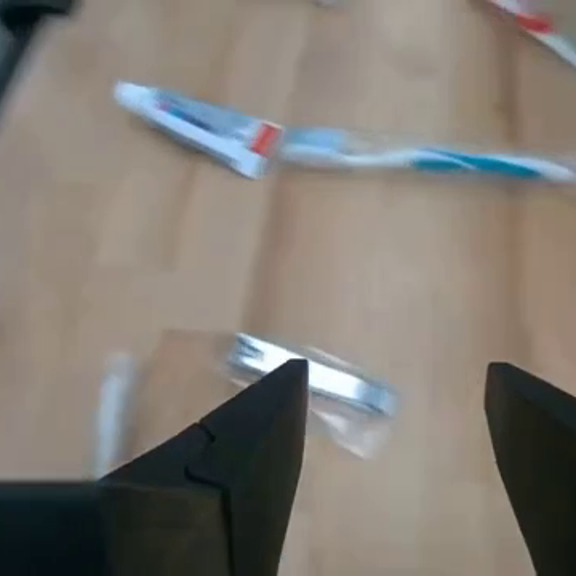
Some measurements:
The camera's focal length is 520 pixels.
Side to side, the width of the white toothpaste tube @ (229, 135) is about 1.1 in.
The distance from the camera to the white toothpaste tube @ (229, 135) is 11.9 in.
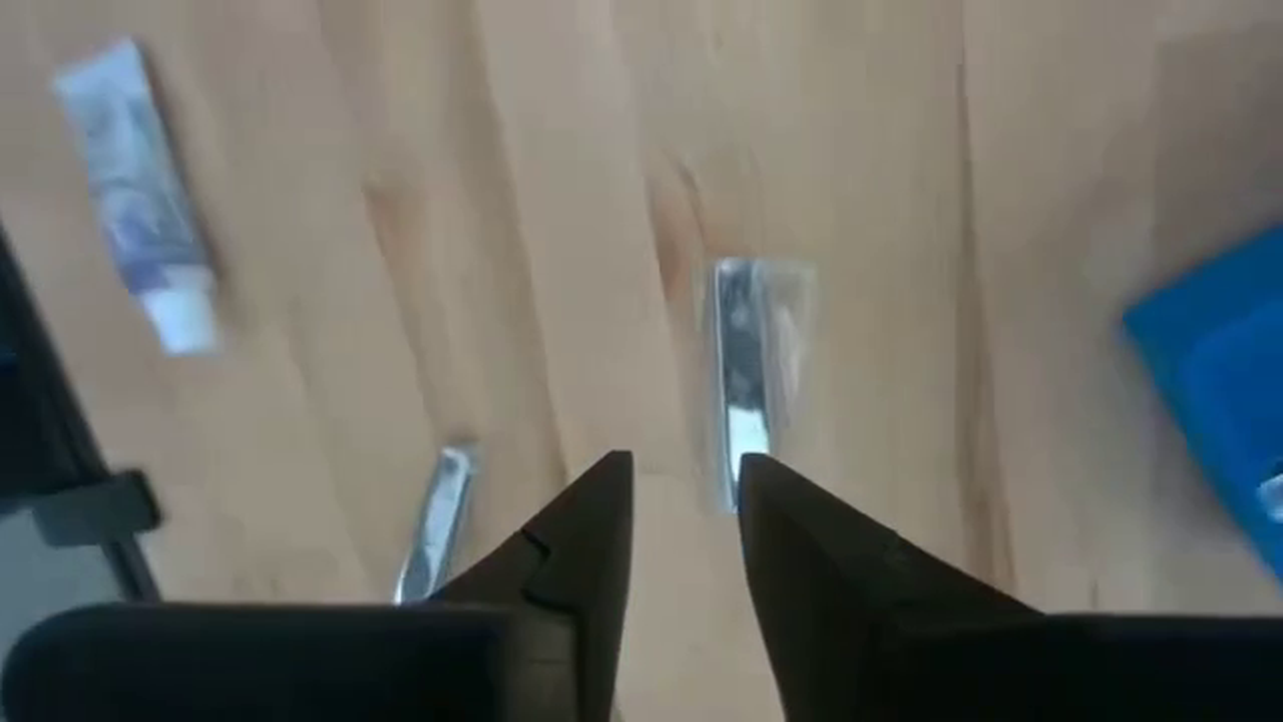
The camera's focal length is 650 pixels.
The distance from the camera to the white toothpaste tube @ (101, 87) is 8.3 in.
